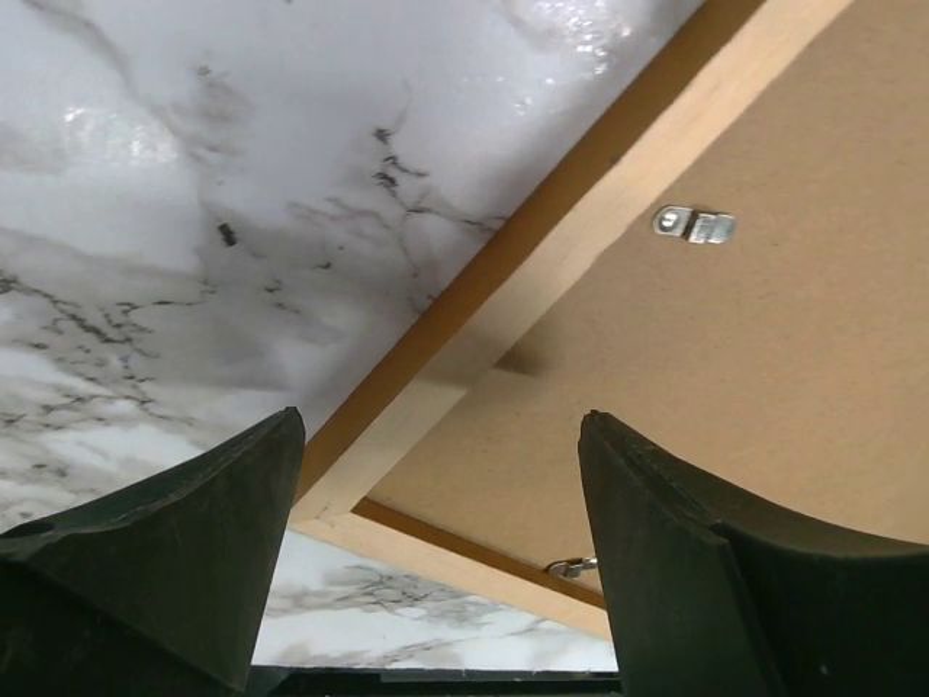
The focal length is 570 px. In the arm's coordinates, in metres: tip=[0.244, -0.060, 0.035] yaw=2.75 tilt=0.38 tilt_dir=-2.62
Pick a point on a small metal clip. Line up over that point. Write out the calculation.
Small metal clip: at (675, 221)
Where the gripper would land: (438, 409)
Offset right in the image ≈ 0.066 m
Offset up in the image ≈ 0.045 m
Image right, in the arm's axes = (cos(yaw), sin(yaw)) = (cos(2.75), sin(2.75)) = (-0.924, 0.382)
Image up, in the arm's axes = (-sin(yaw), cos(yaw)) = (-0.382, -0.924)
Move = offset right × image right + offset up × image up = 0.066 × (-0.924, 0.382) + 0.045 × (-0.382, -0.924) = (-0.078, -0.016) m
New position = tip + move = (0.244, -0.060) + (-0.078, -0.016) = (0.166, -0.076) m
Distance to move = √((-0.078)² + (-0.016)²) = 0.080 m
Lined up before moving (within 0.02 m)? 0.080 ≥ 0.02, so no
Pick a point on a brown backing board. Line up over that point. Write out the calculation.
Brown backing board: at (765, 355)
Where the gripper would land: (438, 409)
Offset right in the image ≈ 0.109 m
Offset up in the image ≈ -0.004 m
Image right, in the arm's axes = (cos(yaw), sin(yaw)) = (cos(2.75), sin(2.75)) = (-0.924, 0.382)
Image up, in the arm's axes = (-sin(yaw), cos(yaw)) = (-0.382, -0.924)
Move = offset right × image right + offset up × image up = 0.109 × (-0.924, 0.382) + (-0.004) × (-0.382, -0.924) = (-0.099, 0.045) m
New position = tip + move = (0.244, -0.060) + (-0.099, 0.045) = (0.145, -0.015) m
Distance to move = √((-0.099)² + 0.045²) = 0.109 m
Lined up before moving (within 0.02 m)? 0.109 ≥ 0.02, so no
